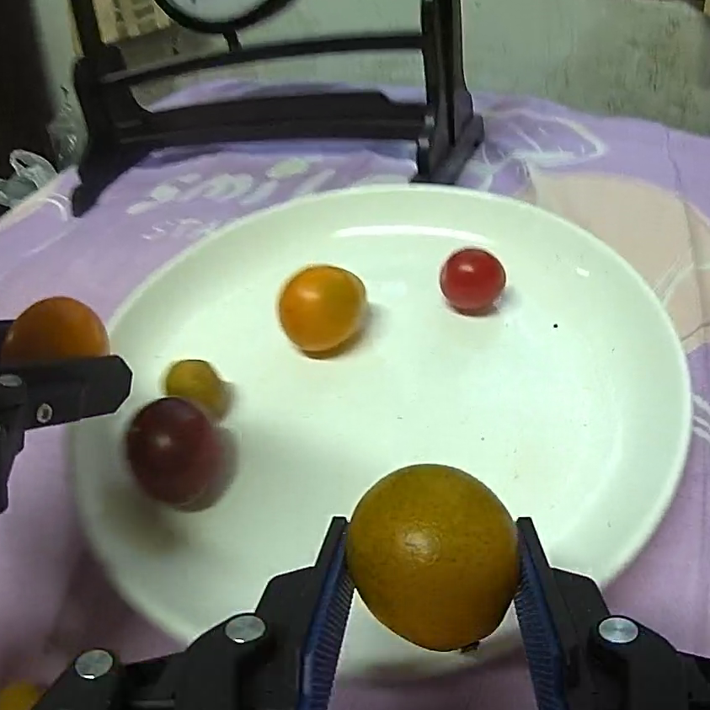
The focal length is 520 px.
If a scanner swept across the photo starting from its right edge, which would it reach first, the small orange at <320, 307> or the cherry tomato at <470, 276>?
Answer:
the cherry tomato
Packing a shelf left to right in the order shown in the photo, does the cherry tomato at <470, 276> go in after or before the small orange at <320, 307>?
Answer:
after
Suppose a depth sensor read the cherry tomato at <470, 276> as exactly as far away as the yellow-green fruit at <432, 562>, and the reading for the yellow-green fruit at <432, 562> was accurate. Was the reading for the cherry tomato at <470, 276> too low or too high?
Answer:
too low
